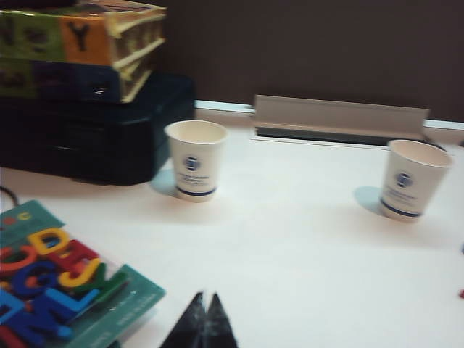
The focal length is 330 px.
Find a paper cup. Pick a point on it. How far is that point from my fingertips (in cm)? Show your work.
Where the fingertips would meet: pixel (205, 306), depth ≈ 9.5 cm
Paper cup: pixel (192, 162), depth ≈ 37.9 cm
Ahead = object depth − fingertip depth = 37.9 − 9.5 = 28.4 cm
Right of the fingertips ≈ -4.3 cm
Down from the fingertips ≈ -5.2 cm
Straight-line distance = √(ahead² + right² + down²) = √(28.4² + (-4.3)² + (-5.2)²) = 29.2 cm
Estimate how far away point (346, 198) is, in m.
0.457
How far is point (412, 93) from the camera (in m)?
0.718
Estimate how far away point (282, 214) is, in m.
0.409
